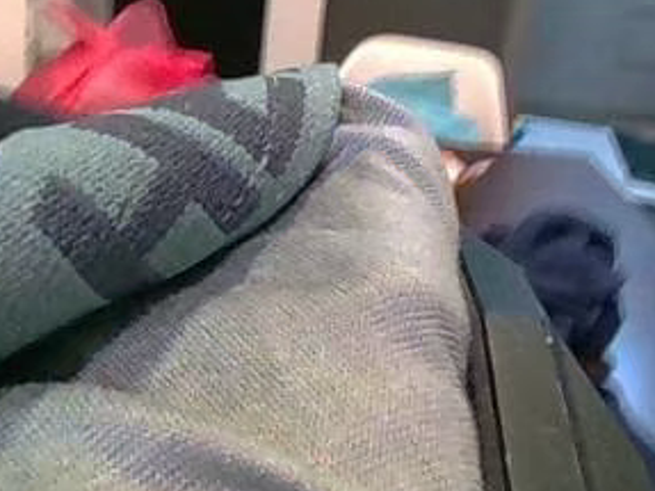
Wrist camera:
**From this vantage point, how far off is the garment at (x=174, y=382)?**
About 7.3 centimetres

**What's the range from the camera to point (x=174, y=195)?**
About 7.9 centimetres

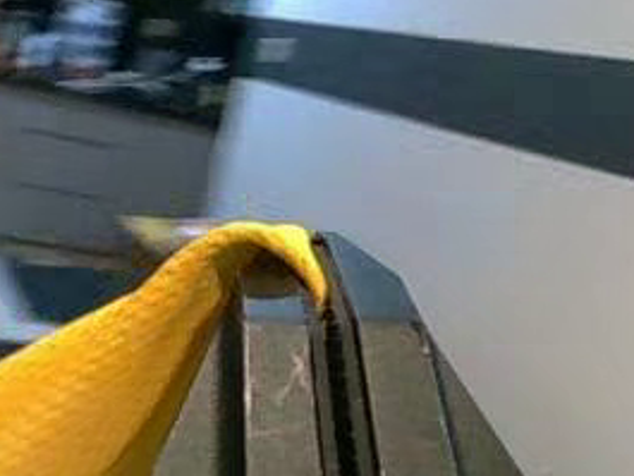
**From this vantage point, how far off is point (x=345, y=336)?**
About 8.6 centimetres

**What's the range from the camera to point (x=403, y=383)?**
About 8.2 centimetres

